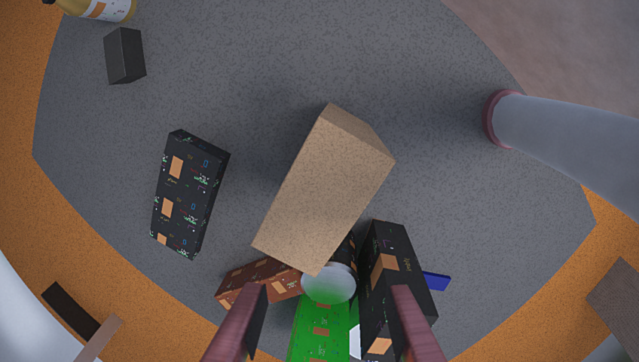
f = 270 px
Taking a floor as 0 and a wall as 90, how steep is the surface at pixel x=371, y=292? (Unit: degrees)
90°.
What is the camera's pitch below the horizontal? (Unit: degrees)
70°.
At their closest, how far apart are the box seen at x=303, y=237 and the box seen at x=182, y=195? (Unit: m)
0.09 m.
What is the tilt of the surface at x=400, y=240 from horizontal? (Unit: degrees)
90°.
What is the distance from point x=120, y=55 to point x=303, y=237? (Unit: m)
0.37 m.
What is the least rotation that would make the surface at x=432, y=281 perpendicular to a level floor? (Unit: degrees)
90°.
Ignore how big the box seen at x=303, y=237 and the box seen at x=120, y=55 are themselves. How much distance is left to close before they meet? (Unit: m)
0.29 m.
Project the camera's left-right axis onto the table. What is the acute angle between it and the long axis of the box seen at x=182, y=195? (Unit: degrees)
64°.
